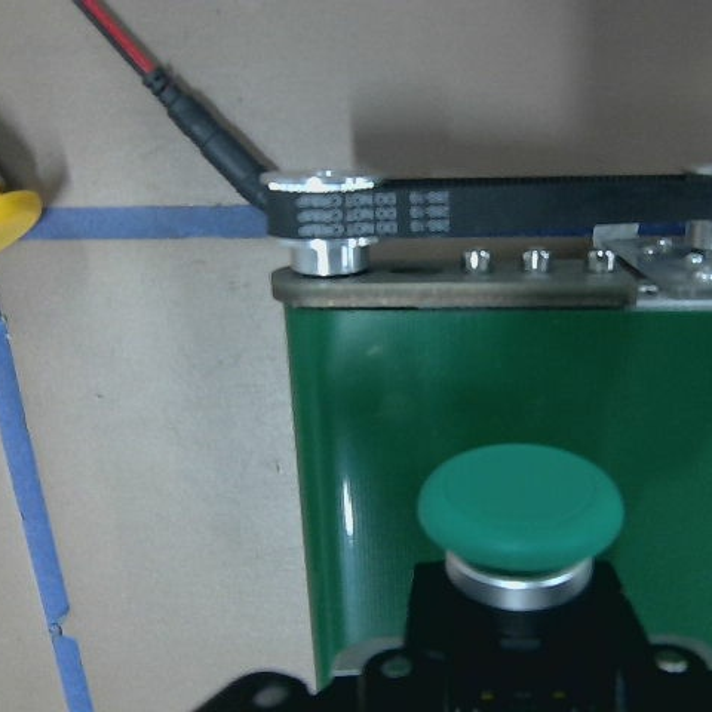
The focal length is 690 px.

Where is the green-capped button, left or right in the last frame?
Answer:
Right.
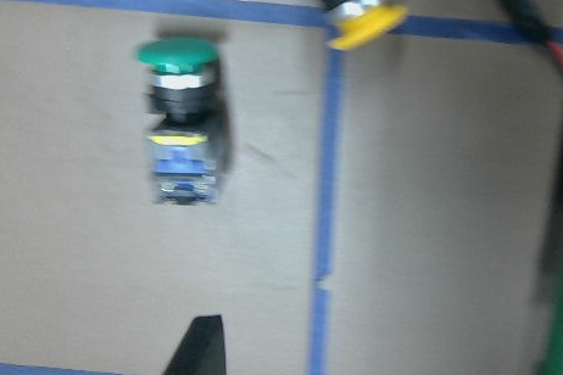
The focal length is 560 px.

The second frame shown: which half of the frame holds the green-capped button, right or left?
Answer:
Left.
